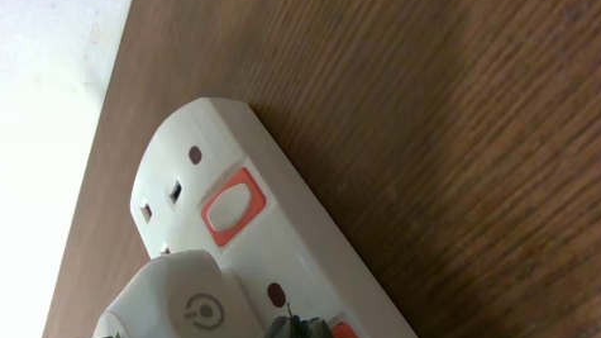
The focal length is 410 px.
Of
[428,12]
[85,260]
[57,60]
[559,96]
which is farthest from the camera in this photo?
[85,260]

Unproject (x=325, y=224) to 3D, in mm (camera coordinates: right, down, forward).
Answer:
(7, 16, 120)

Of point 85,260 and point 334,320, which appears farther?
point 85,260

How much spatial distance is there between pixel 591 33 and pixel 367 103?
0.174ft

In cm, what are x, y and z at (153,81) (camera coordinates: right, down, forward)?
(-7.5, -4.4, 21.0)

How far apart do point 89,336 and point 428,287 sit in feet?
0.942

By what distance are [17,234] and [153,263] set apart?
0.262 m

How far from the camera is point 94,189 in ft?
0.907

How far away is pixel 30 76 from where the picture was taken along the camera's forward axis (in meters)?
0.223

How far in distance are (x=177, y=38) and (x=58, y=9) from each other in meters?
0.070

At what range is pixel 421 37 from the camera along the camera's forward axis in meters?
0.104

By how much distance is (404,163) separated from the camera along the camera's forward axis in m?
0.109

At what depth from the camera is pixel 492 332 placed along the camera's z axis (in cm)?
9.3

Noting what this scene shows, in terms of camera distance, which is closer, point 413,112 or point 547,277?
point 547,277

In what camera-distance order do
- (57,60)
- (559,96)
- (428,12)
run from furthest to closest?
1. (57,60)
2. (428,12)
3. (559,96)

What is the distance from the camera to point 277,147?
139mm

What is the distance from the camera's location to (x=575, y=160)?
82mm

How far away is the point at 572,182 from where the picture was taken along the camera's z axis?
0.082 metres

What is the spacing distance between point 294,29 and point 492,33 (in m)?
0.065

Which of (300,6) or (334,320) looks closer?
(334,320)

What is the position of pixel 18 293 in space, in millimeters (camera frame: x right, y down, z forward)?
(-240, 106, 341)

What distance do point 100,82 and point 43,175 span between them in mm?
80

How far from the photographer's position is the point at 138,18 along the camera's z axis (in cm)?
21.9
